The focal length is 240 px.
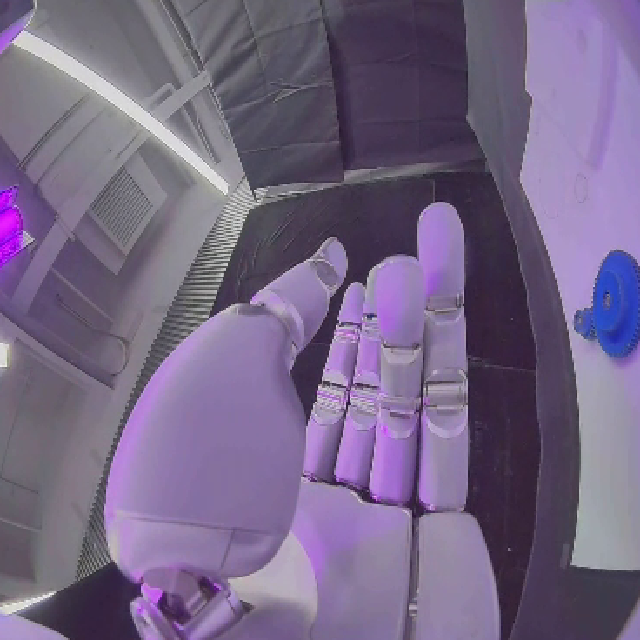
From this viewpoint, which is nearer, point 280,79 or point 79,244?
point 280,79

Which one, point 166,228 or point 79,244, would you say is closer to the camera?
point 79,244

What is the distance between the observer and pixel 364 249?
3.443ft

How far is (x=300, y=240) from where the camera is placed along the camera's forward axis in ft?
3.877

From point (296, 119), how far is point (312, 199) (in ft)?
1.368

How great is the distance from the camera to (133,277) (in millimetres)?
1503

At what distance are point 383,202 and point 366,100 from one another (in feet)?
1.352

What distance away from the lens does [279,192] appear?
144.5 cm

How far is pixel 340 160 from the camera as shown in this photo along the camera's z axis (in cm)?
108.9

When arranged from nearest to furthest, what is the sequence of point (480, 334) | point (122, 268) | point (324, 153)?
point (480, 334), point (324, 153), point (122, 268)

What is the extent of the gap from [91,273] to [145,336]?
59.1 cm

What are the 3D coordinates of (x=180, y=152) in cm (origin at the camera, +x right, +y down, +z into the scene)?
(-94.7, -98.0, 134.3)

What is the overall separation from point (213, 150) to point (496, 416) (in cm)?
308.6

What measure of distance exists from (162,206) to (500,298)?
2.365 m

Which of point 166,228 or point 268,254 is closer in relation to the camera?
point 268,254

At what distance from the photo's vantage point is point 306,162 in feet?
3.675

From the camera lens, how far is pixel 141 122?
97.6cm

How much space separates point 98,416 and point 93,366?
11.91 inches

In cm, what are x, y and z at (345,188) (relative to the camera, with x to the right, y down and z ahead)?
(15.2, -59.1, 127.6)

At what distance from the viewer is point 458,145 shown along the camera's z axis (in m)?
0.932

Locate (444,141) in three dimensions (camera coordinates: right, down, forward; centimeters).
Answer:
(59.6, -66.9, 93.8)

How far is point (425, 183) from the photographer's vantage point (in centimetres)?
113.4

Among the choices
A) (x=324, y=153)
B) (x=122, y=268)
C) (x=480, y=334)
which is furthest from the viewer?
(x=122, y=268)
